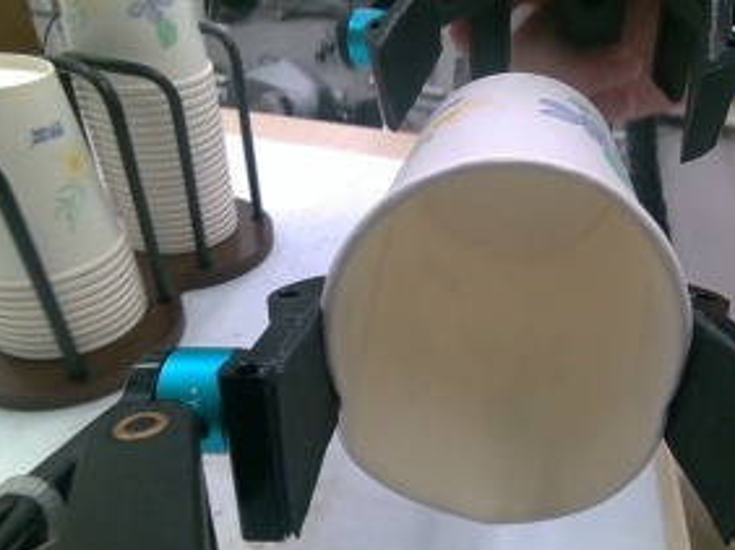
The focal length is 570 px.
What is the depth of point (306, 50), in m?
2.986
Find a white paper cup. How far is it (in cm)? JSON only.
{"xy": [506, 301], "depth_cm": 9.0}
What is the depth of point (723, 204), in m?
1.975
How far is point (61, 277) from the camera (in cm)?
25.2
